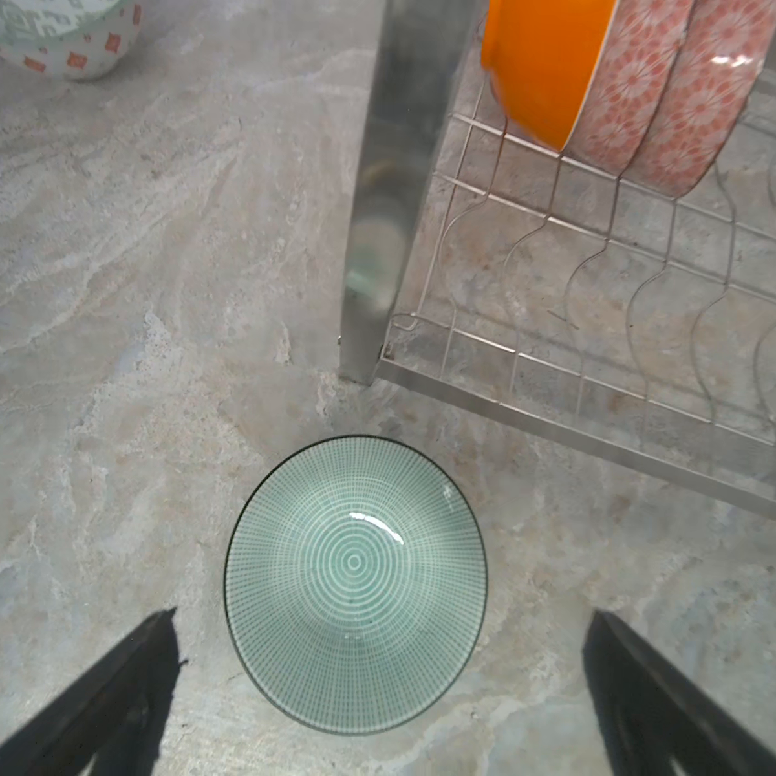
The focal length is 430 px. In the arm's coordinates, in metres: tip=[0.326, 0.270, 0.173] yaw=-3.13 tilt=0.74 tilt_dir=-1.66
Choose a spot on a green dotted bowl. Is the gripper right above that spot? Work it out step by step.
Green dotted bowl: at (354, 577)
Going straight down, the gripper lands at: (353, 563)
Gap right in the picture: about 0.000 m
Gap up in the picture: about -0.007 m
Picture right, in the arm's axes = (cos(yaw), sin(yaw)) = (cos(-3.13), sin(-3.13)) = (-1.000, -0.012)
Picture up, in the arm's axes = (-sin(yaw), cos(yaw)) = (0.012, -1.000)
Move = gap right * picture right + gap up * picture up = 0.000 * (-1.000, -0.012) + (-0.007) * (0.012, -1.000) = (0.000, 0.007) m
Goal = tip + move = (0.326, 0.270) + (0.000, 0.007) = (0.326, 0.277) m
Distance to move = sqrt(0.000^2 + 0.007^2) = 0.007 m
Lined up (within 0.02 m)? 0.007 < 0.02, so yes
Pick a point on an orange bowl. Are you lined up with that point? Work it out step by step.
Orange bowl: at (543, 39)
Going straight down, the gripper lands at: (353, 563)
Gap right in the picture: about 0.083 m
Gap up in the picture: about 0.226 m
Picture right, in the arm's axes = (cos(yaw), sin(yaw)) = (cos(-3.13), sin(-3.13)) = (-1.000, -0.012)
Picture up, in the arm's axes = (-sin(yaw), cos(yaw)) = (0.012, -1.000)
Move = gap right * picture right + gap up * picture up = 0.083 * (-1.000, -0.012) + 0.226 * (0.012, -1.000) = (-0.080, -0.227) m
Goal = tip + move = (0.326, 0.270) + (-0.080, -0.227) = (0.246, 0.043) m
Distance to move = sqrt((-0.080)^2 + (-0.227)^2) = 0.241 m
Lined up (within 0.02 m)? 0.241 >= 0.02, so no
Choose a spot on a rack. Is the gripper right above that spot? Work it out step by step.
Rack: at (746, 337)
Going straight down, the gripper lands at: (353, 563)
Gap right in the picture: about 0.270 m
Gap up in the picture: about 0.132 m
Picture right, in the arm's axes = (cos(yaw), sin(yaw)) = (cos(-3.13), sin(-3.13)) = (-1.000, -0.012)
Picture up, in the arm's axes = (-sin(yaw), cos(yaw)) = (0.012, -1.000)
Move = gap right * picture right + gap up * picture up = 0.270 * (-1.000, -0.012) + 0.132 * (0.012, -1.000) = (-0.268, -0.135) m
Goal = tip + move = (0.326, 0.270) + (-0.268, -0.135) = (0.058, 0.135) m
Distance to move = sqrt((-0.268)^2 + (-0.135)^2) = 0.300 m
Lined up (within 0.02 m)? 0.300 >= 0.02, so no
